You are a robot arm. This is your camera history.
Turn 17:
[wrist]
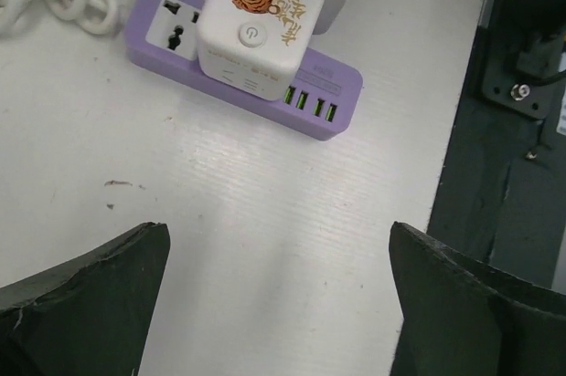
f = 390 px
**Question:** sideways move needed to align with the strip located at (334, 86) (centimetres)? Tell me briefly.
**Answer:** 4.2 cm to the right.

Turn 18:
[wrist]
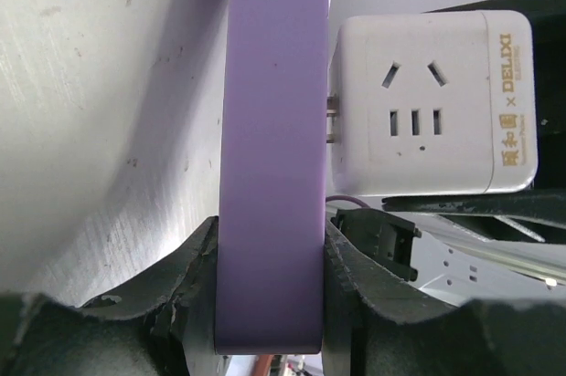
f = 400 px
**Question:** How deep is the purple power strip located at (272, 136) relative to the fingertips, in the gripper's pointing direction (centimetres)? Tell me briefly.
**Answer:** 1.2 cm more.

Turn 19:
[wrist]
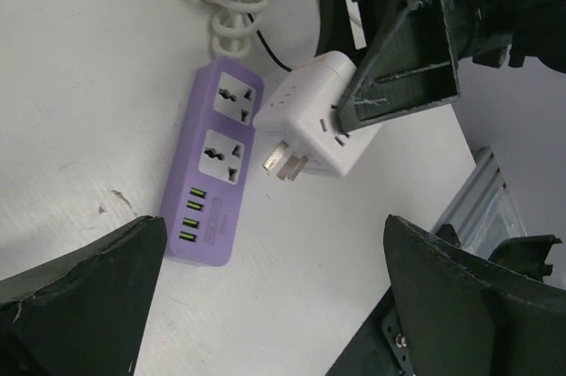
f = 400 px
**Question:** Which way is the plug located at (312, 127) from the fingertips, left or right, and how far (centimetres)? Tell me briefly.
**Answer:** For the plug located at (312, 127): 2.2 cm to the right.

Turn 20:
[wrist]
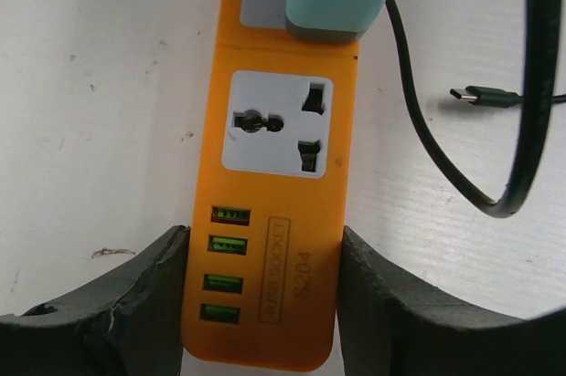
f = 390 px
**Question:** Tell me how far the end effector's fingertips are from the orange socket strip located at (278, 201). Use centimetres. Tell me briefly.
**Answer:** About 2.6 cm from the orange socket strip located at (278, 201).

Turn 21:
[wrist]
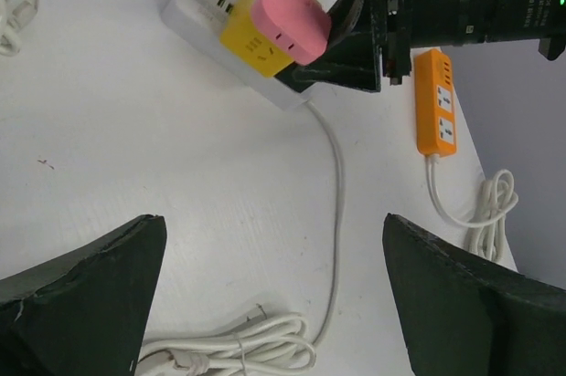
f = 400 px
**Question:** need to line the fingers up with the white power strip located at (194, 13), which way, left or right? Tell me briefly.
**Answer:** From what I can see, left.

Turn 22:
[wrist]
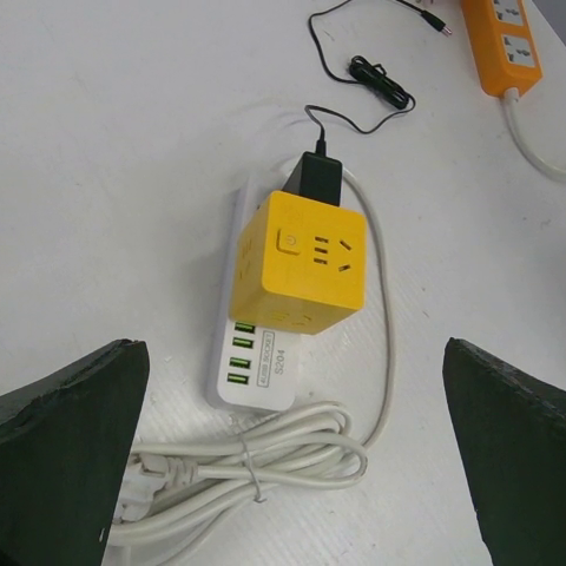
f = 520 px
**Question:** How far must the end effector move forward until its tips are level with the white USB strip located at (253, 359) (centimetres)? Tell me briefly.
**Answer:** 7.2 cm along the approach axis.

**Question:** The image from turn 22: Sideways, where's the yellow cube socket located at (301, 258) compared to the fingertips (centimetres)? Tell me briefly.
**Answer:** I'd say 0.3 cm to the right.

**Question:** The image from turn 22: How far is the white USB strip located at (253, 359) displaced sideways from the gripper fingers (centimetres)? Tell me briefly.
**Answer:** Roughly 2.5 cm to the left for the white USB strip located at (253, 359).

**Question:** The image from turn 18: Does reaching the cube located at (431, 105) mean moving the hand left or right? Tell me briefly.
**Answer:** The cube located at (431, 105)? right.

